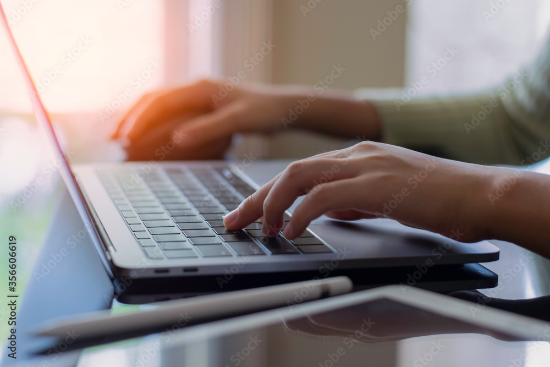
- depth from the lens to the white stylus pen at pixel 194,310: 36.0cm.
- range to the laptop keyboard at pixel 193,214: 50.1cm.
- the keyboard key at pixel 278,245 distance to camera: 44.1cm.
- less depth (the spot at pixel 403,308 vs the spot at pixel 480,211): The spot at pixel 403,308.
